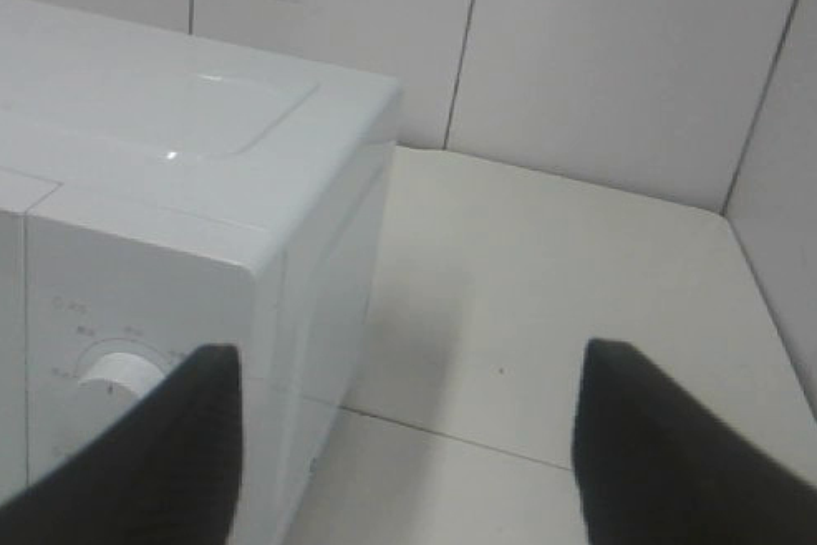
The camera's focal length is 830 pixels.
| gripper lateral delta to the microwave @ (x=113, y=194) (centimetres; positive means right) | -12 |
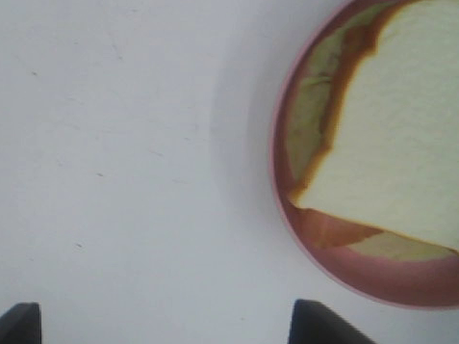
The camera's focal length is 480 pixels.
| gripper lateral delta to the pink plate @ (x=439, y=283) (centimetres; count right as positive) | +18 |
